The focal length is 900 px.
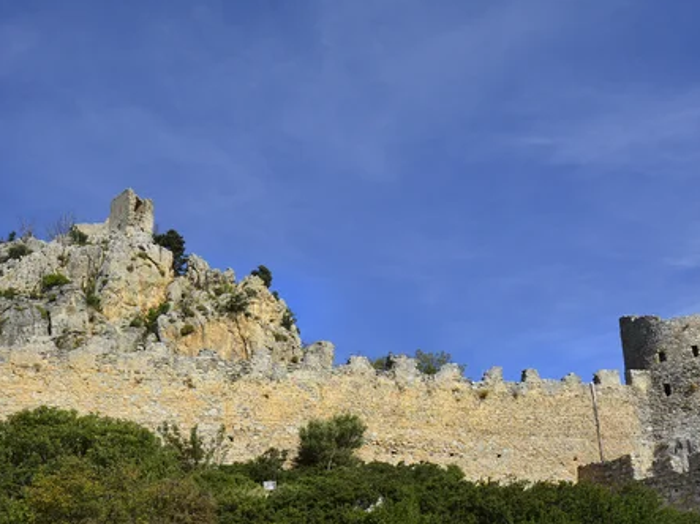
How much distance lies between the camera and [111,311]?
3557cm

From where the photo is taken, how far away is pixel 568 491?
48.2ft

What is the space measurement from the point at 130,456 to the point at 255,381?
653 cm

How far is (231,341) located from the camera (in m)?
35.5

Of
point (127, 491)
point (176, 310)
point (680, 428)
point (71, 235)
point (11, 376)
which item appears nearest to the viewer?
point (127, 491)

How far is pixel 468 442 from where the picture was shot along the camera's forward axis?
83.4 ft

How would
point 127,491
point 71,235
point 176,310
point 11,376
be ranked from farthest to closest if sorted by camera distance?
1. point 71,235
2. point 176,310
3. point 11,376
4. point 127,491

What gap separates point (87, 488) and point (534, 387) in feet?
53.7

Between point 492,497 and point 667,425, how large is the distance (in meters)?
15.3

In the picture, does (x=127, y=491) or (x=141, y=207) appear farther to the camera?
(x=141, y=207)

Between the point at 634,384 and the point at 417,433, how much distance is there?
7659 millimetres

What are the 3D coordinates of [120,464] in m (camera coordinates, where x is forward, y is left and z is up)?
(15.52, 3.98, -3.52)

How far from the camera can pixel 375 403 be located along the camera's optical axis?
82.2 feet

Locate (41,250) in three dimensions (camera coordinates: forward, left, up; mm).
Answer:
(39401, 13550, 518)

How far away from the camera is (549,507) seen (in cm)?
1412

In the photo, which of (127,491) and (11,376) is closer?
(127,491)

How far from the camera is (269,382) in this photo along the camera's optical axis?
24.0 meters

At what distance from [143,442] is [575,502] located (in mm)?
8980

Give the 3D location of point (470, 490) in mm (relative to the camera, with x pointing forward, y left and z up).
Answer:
(15429, -2054, -3910)

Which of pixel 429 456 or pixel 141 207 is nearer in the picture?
pixel 429 456

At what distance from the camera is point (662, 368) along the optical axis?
92.4 feet

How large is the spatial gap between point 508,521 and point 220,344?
2254cm

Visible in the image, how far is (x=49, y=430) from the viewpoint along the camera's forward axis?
18.0m
